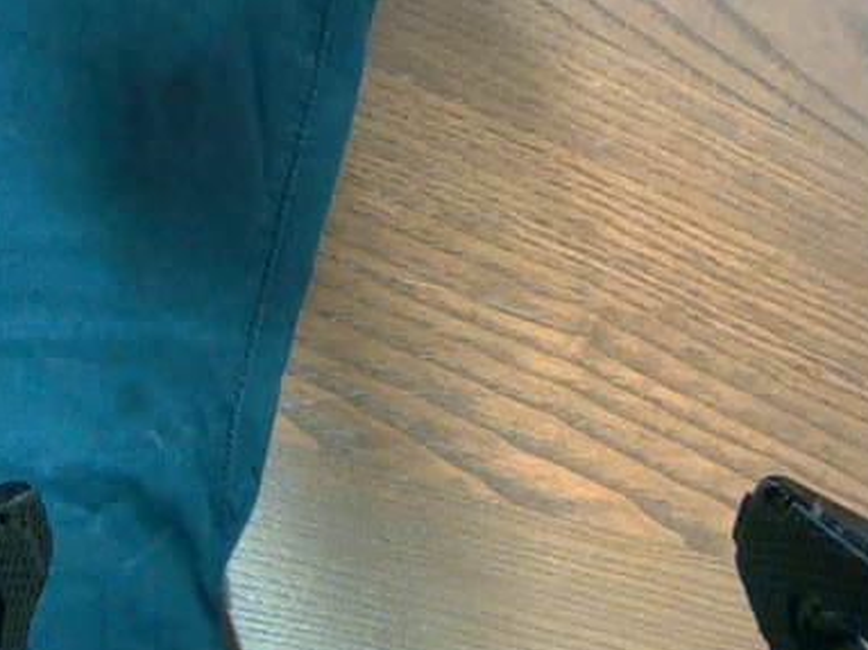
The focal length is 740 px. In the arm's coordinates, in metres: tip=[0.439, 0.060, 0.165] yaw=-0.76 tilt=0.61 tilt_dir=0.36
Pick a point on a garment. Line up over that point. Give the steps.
Garment: pixel (14, 69)
Spot straight below the gripper: (254, 396)
Offset right in the picture ≈ -0.071 m
Offset up in the picture ≈ 0.092 m
Picture right, in the arm's axes = (cos(yaw), sin(yaw)) = (cos(-0.76), sin(-0.76)) = (0.725, -0.689)
Picture up, in the arm's axes = (-sin(yaw), cos(yaw)) = (0.689, 0.725)
Move = offset right × picture right + offset up × picture up = -0.071 × (0.725, -0.689) + 0.092 × (0.689, 0.725) = (0.012, 0.116) m
Goal = tip + move = (0.439, 0.060) + (0.012, 0.116) = (0.451, 0.176) m
Distance to move = √(0.012² + 0.116²) = 0.117 m
Lined up to begin with (within 0.02 m)? 0.117 ≥ 0.02, so no
